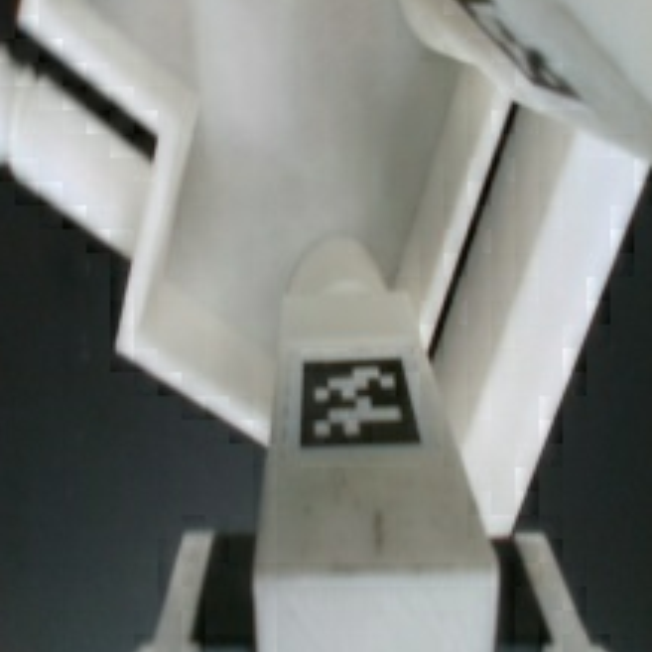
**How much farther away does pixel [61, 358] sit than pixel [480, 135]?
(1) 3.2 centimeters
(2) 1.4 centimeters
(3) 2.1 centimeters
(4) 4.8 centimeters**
(1) 3.2 centimeters

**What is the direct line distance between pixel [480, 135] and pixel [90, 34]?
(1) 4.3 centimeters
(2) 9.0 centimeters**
(2) 9.0 centimeters

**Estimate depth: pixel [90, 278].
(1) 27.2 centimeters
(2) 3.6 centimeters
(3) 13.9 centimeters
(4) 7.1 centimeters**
(3) 13.9 centimeters

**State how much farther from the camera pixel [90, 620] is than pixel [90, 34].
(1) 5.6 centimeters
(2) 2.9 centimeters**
(1) 5.6 centimeters

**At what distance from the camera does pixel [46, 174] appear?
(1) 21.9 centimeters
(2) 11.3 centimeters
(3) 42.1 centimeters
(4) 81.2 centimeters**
(2) 11.3 centimeters

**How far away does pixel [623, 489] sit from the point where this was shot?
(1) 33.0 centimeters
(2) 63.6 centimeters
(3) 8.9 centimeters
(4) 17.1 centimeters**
(4) 17.1 centimeters

